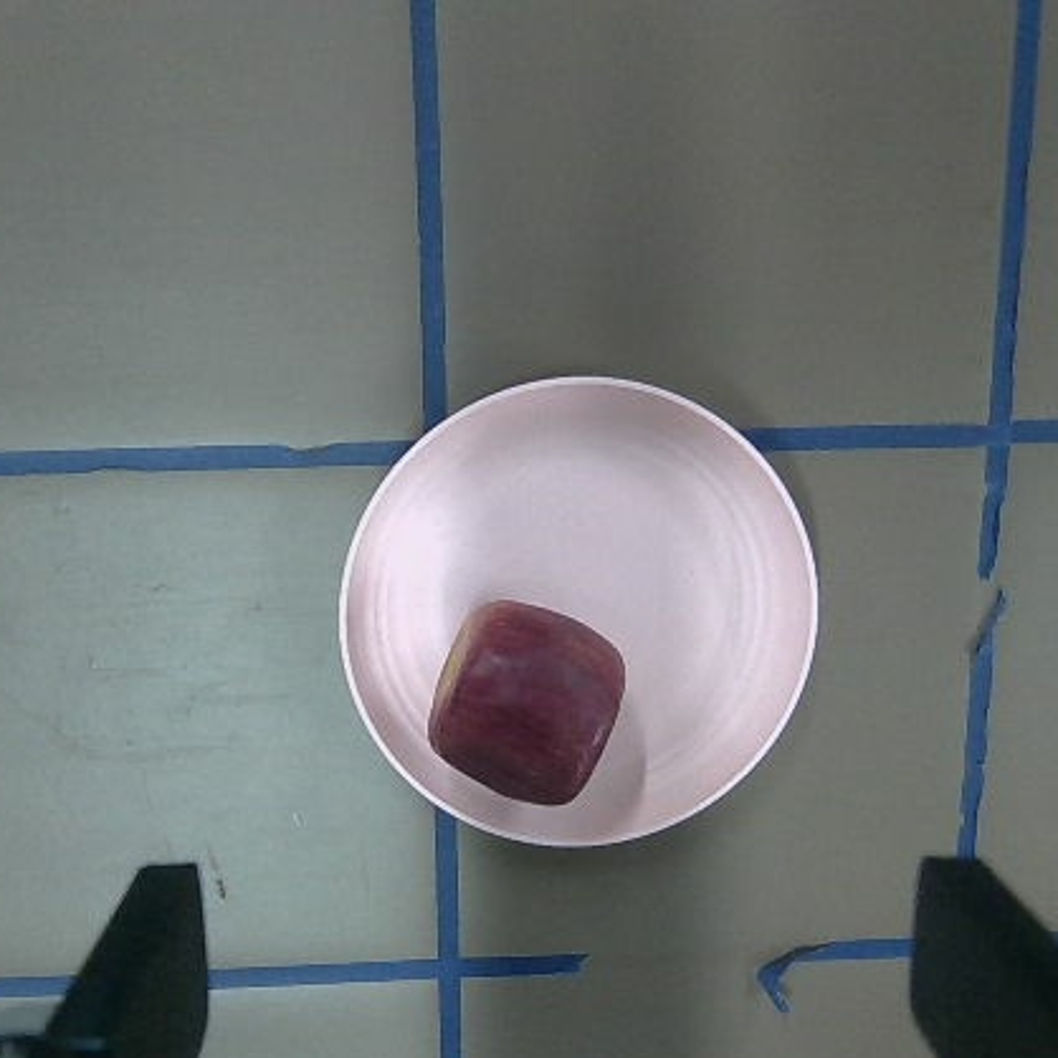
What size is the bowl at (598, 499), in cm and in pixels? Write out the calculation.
Physical size ≈ 19.6 cm
Opposite edges: (340, 611), (816, 611)
Size in pixels = 816 − 340 = 476 px
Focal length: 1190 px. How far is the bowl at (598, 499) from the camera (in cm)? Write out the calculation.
Depth = focal length × physical size / size in pixels = 1190 × 19.6 / 476 = 49.0 cm
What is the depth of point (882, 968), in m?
0.555
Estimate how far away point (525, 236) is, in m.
0.478
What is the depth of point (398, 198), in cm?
47.3
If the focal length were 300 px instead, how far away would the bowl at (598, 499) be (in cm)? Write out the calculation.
Depth = focal length × physical size / size in pixels = 300 × 19.6 / 476 = 12.4 cm
